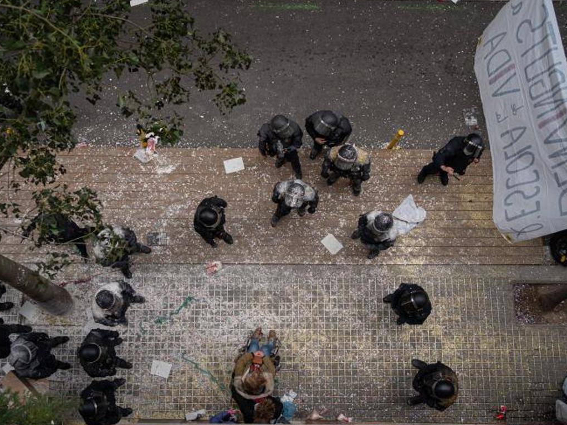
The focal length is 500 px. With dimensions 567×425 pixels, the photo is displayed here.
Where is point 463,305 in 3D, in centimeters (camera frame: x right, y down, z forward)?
(294, 151, 830)

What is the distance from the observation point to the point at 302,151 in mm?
8900

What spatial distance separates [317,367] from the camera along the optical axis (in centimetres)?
801

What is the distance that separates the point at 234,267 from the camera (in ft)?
27.2

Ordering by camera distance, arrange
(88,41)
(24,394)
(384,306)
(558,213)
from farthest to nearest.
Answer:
(384,306)
(24,394)
(558,213)
(88,41)

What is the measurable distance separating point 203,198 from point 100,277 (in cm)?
213

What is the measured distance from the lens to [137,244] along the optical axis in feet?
25.6

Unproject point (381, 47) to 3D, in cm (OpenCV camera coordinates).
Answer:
(186, -313, 950)

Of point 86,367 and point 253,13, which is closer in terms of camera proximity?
point 86,367

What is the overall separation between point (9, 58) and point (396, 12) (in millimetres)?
7409

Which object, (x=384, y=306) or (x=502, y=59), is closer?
(x=502, y=59)

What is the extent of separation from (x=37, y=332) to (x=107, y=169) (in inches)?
112

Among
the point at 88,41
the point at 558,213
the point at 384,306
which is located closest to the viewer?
the point at 88,41

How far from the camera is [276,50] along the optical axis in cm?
941

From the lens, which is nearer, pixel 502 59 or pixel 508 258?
pixel 502 59

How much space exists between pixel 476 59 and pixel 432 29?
292 centimetres

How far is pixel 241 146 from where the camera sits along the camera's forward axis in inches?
350

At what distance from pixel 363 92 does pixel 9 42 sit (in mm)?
6563

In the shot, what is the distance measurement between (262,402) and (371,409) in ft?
6.52

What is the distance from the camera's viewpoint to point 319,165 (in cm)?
886

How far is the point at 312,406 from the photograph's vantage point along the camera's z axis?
25.9ft

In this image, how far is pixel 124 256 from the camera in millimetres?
7611

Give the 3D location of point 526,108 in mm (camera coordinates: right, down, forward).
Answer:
(2880, -1228, 5986)
